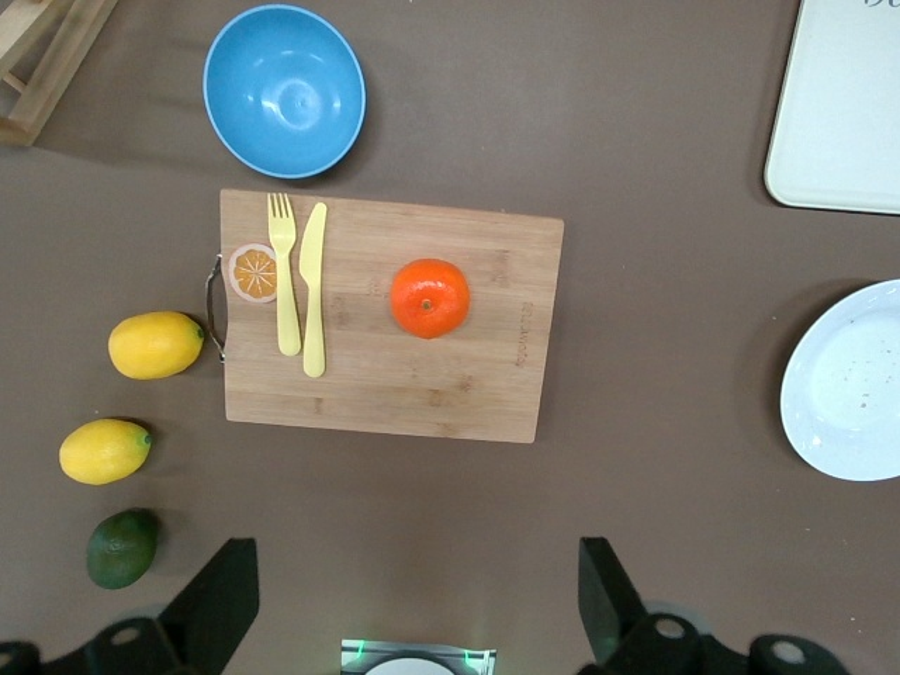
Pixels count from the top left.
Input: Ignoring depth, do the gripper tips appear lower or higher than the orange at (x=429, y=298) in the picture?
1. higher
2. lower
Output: 2
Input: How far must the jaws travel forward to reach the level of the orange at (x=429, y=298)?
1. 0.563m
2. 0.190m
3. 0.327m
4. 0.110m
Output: 3
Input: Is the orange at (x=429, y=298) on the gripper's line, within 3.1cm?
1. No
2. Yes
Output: 1
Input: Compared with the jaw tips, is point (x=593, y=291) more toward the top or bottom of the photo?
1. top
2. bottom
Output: 1
